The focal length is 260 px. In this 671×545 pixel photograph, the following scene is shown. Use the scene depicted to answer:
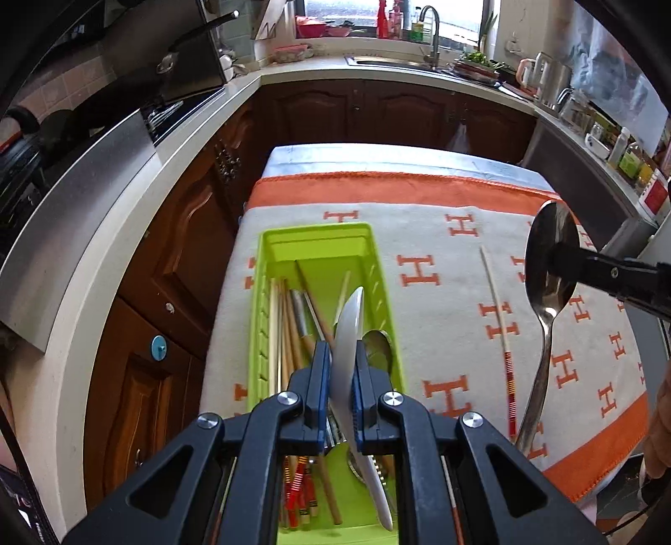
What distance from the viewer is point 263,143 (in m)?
0.775

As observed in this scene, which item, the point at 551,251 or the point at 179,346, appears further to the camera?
the point at 179,346

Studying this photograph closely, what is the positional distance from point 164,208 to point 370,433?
0.391m

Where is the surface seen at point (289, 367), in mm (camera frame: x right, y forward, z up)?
(-40, 221, -74)

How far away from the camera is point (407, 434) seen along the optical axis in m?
0.062

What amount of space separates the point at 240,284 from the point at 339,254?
0.117 metres

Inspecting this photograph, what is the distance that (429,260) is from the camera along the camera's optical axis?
29.4 cm

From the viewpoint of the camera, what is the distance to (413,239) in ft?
1.026

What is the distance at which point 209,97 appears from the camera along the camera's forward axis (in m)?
0.468

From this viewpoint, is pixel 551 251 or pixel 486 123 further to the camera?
pixel 486 123

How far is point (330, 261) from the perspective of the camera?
291 millimetres

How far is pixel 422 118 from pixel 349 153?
0.563 meters

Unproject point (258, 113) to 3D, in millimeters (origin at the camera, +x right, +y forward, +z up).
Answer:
(-254, 706, 578)

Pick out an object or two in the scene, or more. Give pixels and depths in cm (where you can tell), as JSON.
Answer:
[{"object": "tabletop", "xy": [378, 157], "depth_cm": 43.6}, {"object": "green tray", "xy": [323, 237], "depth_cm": 27.2}, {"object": "steel spoon", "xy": [550, 268], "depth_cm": 10.3}, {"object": "single chopstick", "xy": [507, 360], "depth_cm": 22.0}, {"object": "white spoon", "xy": [346, 336]}, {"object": "blanket", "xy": [440, 302], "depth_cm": 26.2}]

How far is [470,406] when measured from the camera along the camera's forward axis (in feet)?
0.652

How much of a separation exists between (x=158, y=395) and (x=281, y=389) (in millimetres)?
242

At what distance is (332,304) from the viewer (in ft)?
0.855

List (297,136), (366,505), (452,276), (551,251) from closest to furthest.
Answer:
(551,251)
(366,505)
(452,276)
(297,136)
